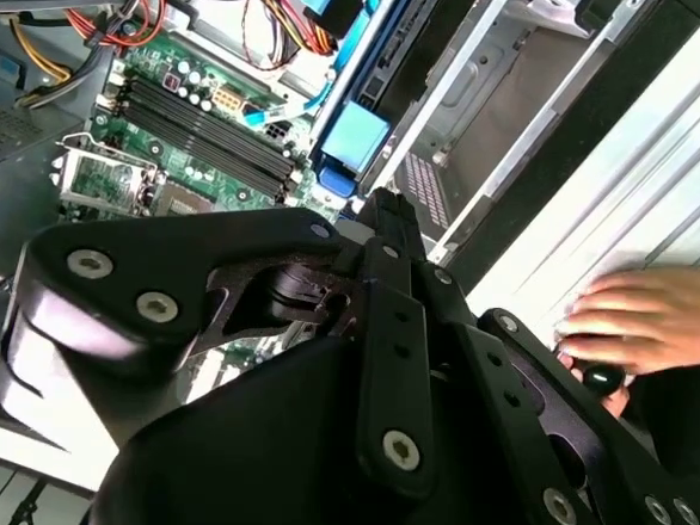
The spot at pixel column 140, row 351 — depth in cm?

around 6.7 cm

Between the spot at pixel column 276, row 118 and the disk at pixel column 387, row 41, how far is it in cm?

around 12.1 cm

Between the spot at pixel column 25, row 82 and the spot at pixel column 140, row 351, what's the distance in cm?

around 38.9 cm

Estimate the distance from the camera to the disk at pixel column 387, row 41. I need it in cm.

around 19.7 cm

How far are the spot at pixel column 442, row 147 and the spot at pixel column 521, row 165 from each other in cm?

around 17.5 cm

